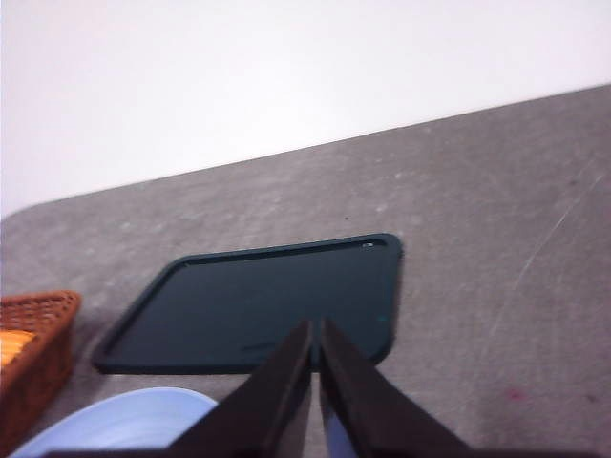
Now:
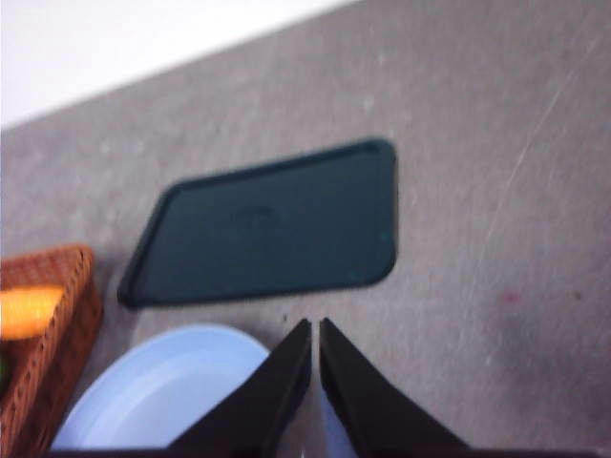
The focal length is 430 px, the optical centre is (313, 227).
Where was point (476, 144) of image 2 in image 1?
[484, 248]
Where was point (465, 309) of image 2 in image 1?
[463, 403]
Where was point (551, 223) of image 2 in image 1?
[560, 325]
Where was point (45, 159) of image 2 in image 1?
[67, 231]
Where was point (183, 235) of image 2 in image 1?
[177, 303]
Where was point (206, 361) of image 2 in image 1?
[165, 433]
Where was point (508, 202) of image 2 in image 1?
[514, 301]
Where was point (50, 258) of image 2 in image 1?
[36, 300]
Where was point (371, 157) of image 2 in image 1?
[378, 250]
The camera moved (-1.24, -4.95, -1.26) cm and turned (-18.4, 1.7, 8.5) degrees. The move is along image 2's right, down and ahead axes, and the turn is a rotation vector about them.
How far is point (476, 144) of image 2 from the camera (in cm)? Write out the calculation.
In image 1: (484, 248)
Lens distortion: small
With the camera's turn undone = (484, 248) rotated by (18.4, -1.7, -8.5) degrees = (468, 82)
Shift in y = 82 − 144 = -62 px
Pixels from centre = 82 − 227 = -145 px
Depth = (focal length × move down − pixels from centre × move ahead) ÷ shift = (430 × (-4.95) − (-145) × (-1.26)) ÷ (-62) = (-2128.5 − 182.7) ÷ (-62) = -2311.2 ÷ (-62) = 37.3 cm
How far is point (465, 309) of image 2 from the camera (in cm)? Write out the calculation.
In image 1: (463, 403)
Lens distortion: small
With the camera's turn undone = (463, 403) rotated by (18.4, -1.7, -8.5) degrees = (452, 235)
Shift in y = 235 − 309 = -74 px
Pixels from centre = 235 − 227 = 8 px
Depth = (focal length × move down − pixels from centre × move ahead) ÷ shift = (430 × (-4.95) − 8 × (-1.26)) ÷ (-74) = (-2128.5 − (-10.08)) ÷ (-74) = -2118.42 ÷ (-74) = 28.6 cm
